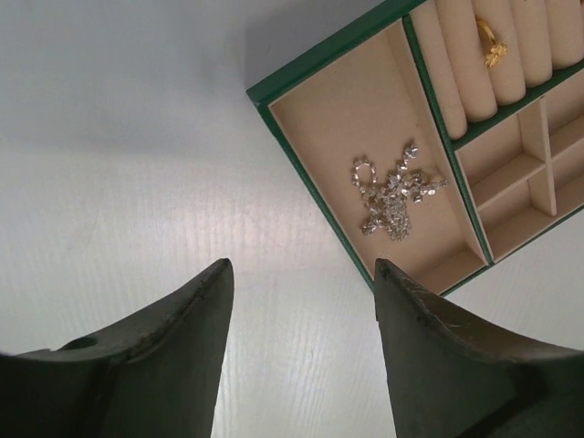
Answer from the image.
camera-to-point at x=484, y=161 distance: 21 cm
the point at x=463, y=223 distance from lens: 22 cm
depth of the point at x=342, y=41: 16 cm
